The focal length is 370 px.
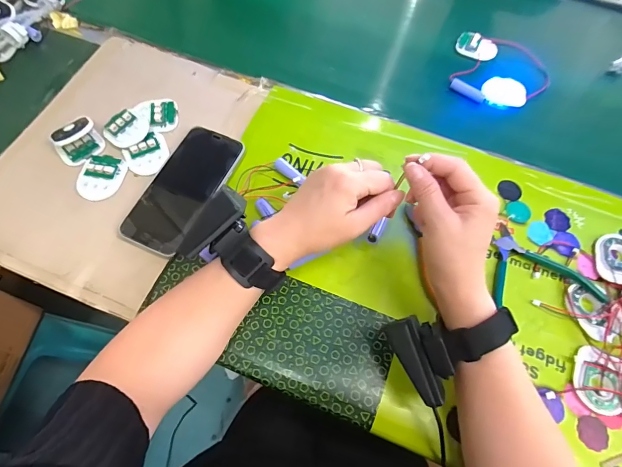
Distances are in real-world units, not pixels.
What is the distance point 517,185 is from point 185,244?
1.251 ft

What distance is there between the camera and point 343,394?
1.111 feet

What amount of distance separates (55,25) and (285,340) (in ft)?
1.829

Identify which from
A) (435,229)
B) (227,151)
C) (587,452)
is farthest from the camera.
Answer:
(227,151)

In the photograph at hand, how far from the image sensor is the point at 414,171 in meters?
0.305

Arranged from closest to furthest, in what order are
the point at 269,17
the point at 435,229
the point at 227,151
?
the point at 435,229 < the point at 227,151 < the point at 269,17

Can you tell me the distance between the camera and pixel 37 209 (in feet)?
1.365

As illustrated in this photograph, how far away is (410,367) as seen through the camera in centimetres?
29.8

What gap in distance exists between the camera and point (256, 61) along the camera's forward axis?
3.522 feet

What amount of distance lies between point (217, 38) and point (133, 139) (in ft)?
2.525

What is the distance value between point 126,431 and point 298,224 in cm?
21.3

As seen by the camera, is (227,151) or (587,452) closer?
(587,452)

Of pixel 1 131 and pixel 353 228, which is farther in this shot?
pixel 1 131

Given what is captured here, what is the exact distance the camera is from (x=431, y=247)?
0.292 meters

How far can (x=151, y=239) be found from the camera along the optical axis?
1.282 feet

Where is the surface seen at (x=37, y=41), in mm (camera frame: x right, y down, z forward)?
(-387, -272, 517)

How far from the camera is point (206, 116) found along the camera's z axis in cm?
47.0

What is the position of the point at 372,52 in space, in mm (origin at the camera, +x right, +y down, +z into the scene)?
(187, -549, 1106)

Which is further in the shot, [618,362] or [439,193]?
[618,362]

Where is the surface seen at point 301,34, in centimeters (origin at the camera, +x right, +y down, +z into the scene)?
(-2.7, -54.5, 100.1)

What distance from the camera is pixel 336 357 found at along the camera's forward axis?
35.2 centimetres

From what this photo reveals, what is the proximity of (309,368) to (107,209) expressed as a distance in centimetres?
28.1

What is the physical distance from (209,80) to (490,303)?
434 mm
